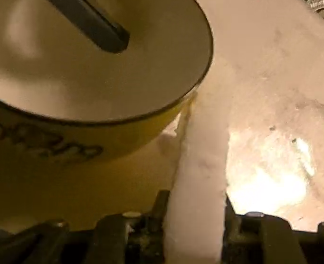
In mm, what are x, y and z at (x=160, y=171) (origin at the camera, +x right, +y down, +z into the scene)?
(-1, 23, 206)

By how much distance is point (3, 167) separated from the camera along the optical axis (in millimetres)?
168

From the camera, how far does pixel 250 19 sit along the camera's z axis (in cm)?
32.9

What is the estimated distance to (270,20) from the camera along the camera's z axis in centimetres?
34.5

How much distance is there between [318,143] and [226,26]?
0.130 meters

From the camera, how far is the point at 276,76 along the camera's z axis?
0.297m

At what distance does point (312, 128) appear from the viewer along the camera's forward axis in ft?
0.930

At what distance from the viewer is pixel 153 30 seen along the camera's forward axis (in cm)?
18.5

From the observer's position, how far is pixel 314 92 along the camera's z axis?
1.020ft

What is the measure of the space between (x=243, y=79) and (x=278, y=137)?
0.179 ft

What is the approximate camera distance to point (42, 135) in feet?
0.407

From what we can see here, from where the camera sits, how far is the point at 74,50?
186mm

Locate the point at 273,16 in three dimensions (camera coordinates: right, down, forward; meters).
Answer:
(0.118, -0.123, 0.352)

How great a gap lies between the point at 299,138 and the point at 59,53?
7.53 inches

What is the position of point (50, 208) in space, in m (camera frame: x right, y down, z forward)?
(-0.056, 0.038, 0.169)
